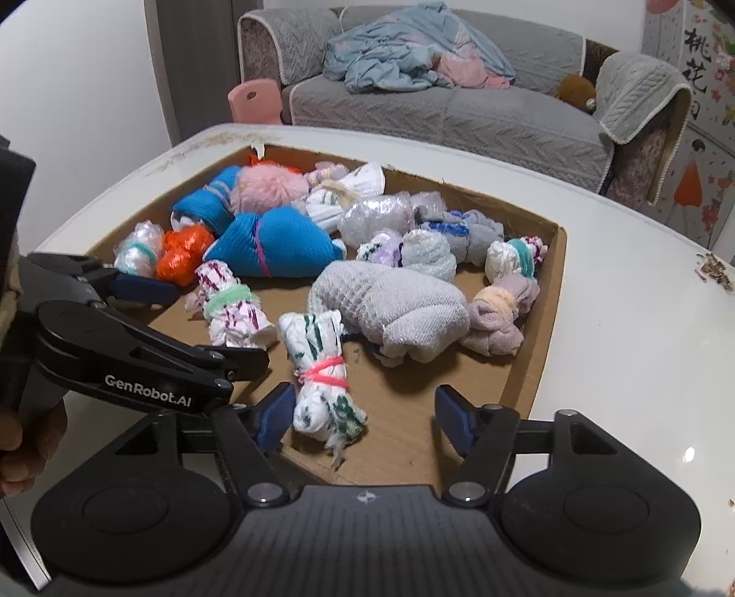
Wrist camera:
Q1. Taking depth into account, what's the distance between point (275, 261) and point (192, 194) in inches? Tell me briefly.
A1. Just about 4.9 in.

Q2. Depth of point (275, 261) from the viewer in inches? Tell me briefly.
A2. 9.1 in.

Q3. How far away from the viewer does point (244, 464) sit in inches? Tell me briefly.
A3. That's 2.6 in.

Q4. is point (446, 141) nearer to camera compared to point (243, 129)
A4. no

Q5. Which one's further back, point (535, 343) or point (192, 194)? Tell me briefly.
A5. Point (192, 194) is farther.

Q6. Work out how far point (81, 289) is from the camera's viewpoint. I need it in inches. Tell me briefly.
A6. Depth: 5.2 in.

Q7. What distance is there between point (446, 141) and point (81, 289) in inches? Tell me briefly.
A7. Straight line: 43.0 in.

